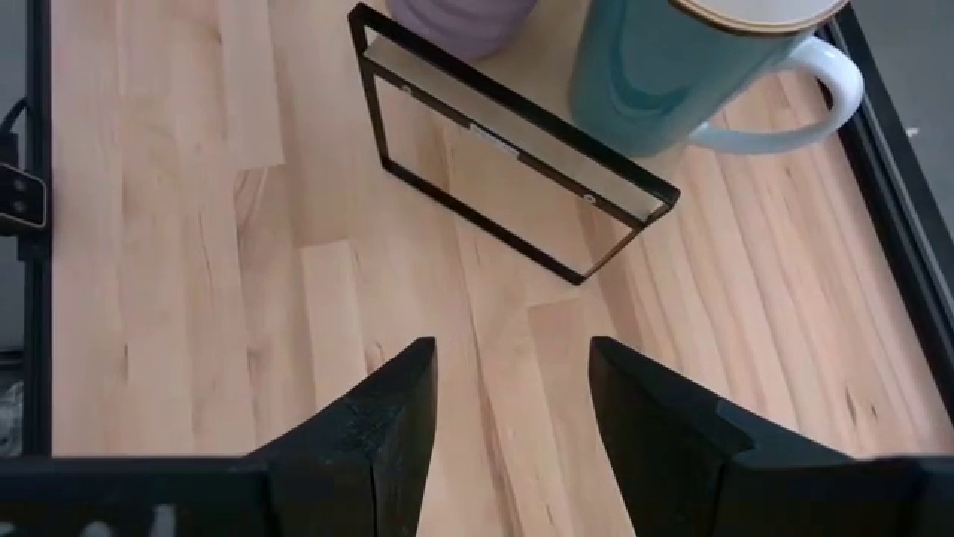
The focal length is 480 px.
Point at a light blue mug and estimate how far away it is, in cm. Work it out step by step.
Position in the image: (671, 58)
Endpoints: (573, 78), (860, 78)
Size in pixels = 860 - 573 = 287 px
Actual size ≈ 13.0 cm
Depth = focal length · actual size / size in pixels = 480 · 13.0 / 287 = 21.7 cm
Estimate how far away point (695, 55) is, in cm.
19.5
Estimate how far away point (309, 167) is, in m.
0.43
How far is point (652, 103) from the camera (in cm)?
23.8
